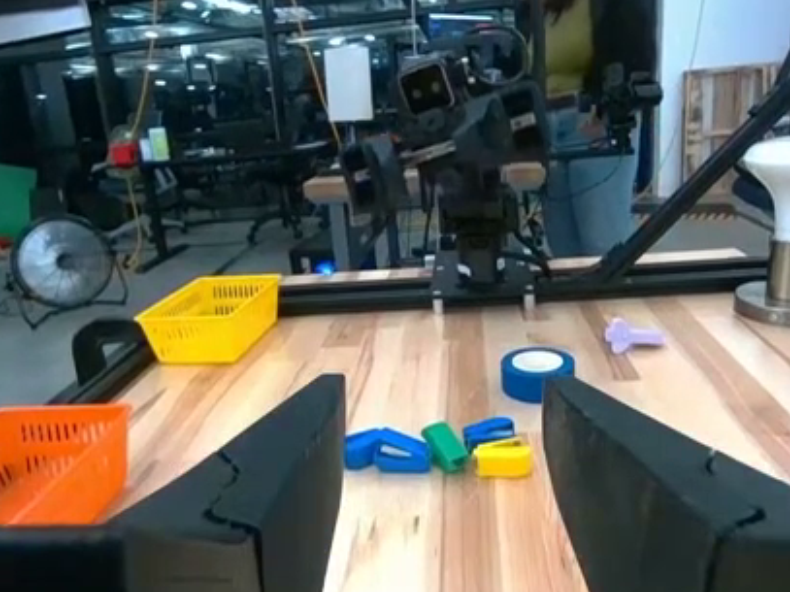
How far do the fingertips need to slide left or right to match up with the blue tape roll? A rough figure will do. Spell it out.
Ten centimetres to the right

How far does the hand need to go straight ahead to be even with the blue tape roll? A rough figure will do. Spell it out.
Thirty-eight centimetres

